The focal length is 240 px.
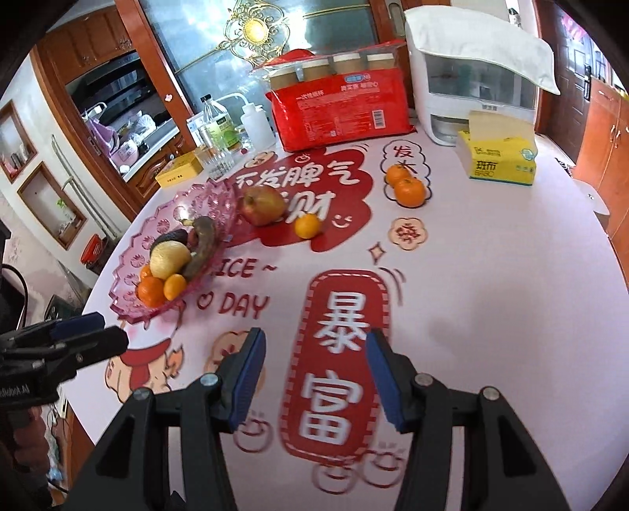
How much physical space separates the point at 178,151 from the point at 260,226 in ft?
5.357

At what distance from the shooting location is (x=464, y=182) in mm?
317

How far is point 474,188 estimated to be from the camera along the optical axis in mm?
304

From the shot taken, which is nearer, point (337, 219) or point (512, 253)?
point (512, 253)

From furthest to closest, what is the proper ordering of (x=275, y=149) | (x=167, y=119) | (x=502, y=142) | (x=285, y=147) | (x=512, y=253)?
(x=167, y=119), (x=275, y=149), (x=285, y=147), (x=502, y=142), (x=512, y=253)

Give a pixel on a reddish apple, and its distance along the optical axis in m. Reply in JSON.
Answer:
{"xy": [263, 205], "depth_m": 0.327}

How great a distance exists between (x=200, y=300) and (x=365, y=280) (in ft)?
0.753

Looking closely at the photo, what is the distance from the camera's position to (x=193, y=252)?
1.227ft

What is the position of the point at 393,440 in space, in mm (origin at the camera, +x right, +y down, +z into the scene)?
(69, 150, 166)

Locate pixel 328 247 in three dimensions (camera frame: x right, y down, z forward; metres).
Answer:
(0.017, -0.030, 0.309)

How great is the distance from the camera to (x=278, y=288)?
29.2 cm

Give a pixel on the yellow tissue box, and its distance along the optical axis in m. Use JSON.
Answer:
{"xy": [501, 164], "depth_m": 0.269}

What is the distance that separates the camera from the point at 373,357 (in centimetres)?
10.1

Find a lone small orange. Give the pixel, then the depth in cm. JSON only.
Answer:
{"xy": [307, 226], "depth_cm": 30.7}

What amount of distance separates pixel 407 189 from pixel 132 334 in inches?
19.27

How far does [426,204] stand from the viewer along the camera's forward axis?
31.0cm

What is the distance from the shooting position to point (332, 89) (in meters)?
0.366

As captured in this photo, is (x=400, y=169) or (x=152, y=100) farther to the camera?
(x=152, y=100)

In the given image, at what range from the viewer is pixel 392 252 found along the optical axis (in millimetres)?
279

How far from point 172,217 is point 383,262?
38.7cm
